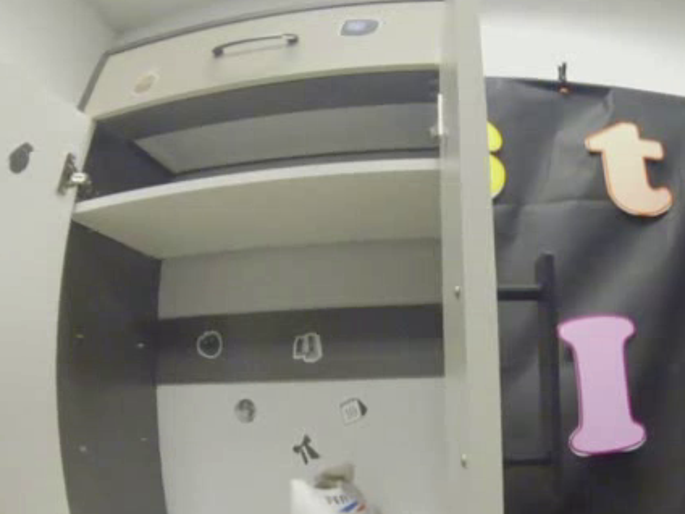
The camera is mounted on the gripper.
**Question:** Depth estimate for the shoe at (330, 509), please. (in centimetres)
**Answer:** Somewhere near 47.3 cm.

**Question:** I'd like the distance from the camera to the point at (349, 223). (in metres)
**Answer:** Its depth is about 0.754 m.

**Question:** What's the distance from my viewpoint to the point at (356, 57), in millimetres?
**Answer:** 615 mm.

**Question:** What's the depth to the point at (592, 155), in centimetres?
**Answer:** It's about 110.0 cm away.

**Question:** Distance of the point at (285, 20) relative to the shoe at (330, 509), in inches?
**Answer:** I get 27.8 in.

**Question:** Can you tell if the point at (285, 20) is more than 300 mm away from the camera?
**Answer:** Yes.

